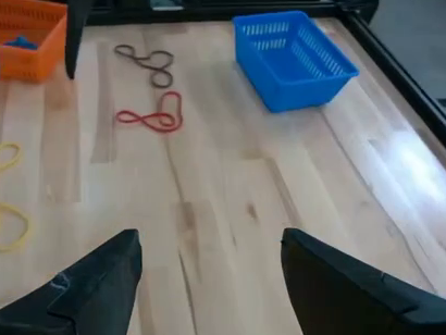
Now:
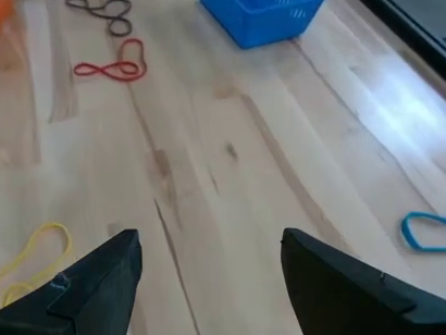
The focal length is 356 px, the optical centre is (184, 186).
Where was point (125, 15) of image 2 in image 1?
[168, 68]
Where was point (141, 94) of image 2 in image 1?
[176, 146]
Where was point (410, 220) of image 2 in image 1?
hidden
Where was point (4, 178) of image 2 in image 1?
[47, 212]
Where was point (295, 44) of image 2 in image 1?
[320, 111]
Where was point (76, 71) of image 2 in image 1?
[119, 117]
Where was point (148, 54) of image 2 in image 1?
[185, 108]
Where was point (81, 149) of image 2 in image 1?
[116, 193]
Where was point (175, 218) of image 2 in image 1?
[196, 269]
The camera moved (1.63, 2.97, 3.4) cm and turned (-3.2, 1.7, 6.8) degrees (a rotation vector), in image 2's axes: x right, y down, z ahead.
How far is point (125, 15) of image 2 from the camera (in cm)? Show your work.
In image 1: (168, 68)
Lens distortion: small
With the camera's turn undone = (168, 68) rotated by (3.2, -1.7, -6.8) degrees = (142, 49)
Parallax in y = 49 − 15 = 34 px
Pixels from centre = 49 − 186 = -137 px
Depth = (focal length × move down − pixels from centre × move ahead) / parallax = (356 × 2.97 − (-137) × 3.4) / 34 = (1057.32 − (-465.8)) / 34 = 1523.12 / 34 = 44.8 cm
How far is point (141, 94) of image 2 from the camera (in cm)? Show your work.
In image 1: (176, 146)
Lens distortion: small
With the camera's turn undone = (176, 146) rotated by (3.2, -1.7, -6.8) degrees = (159, 128)
Parallax in y = 128 − 94 = 34 px
Pixels from centre = 128 − 186 = -58 px
Depth = (focal length × move down − pixels from centre × move ahead) / parallax = (356 × 2.97 − (-58) × 3.4) / 34 = (1057.32 − (-197.2)) / 34 = 1254.52 / 34 = 36.9 cm
